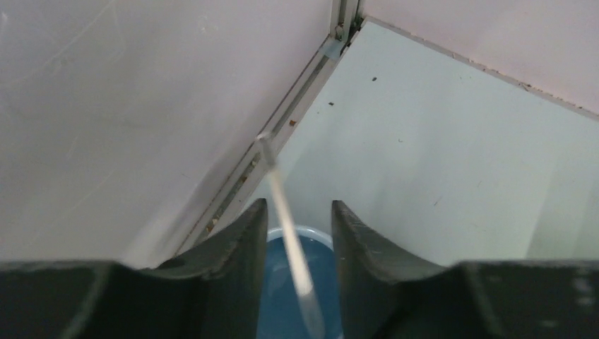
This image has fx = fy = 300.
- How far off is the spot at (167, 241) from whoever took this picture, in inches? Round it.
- 12 inches
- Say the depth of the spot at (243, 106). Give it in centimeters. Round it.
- 31 centimeters
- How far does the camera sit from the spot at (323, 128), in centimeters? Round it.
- 33 centimeters
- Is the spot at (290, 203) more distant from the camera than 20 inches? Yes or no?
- no
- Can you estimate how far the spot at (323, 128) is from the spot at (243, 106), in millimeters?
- 88 millimeters
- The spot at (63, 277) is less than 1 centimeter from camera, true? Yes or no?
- no
